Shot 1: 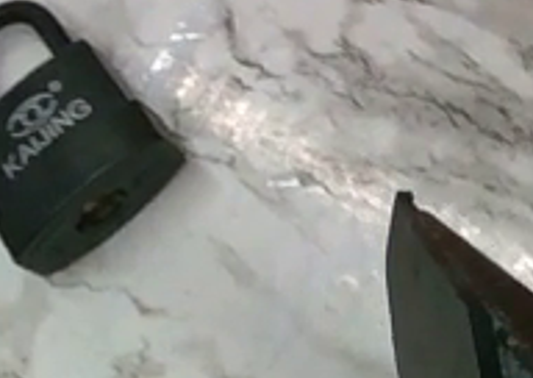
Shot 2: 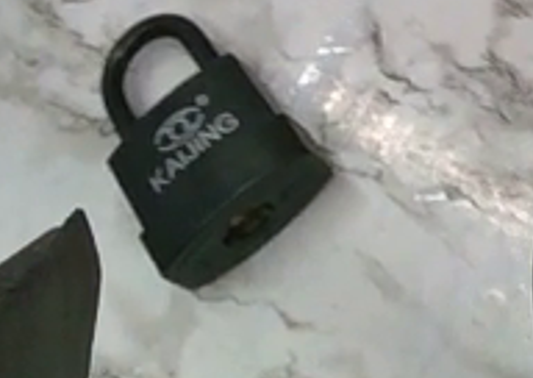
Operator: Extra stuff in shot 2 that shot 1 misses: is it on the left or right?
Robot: left
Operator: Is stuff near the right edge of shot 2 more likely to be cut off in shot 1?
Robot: no
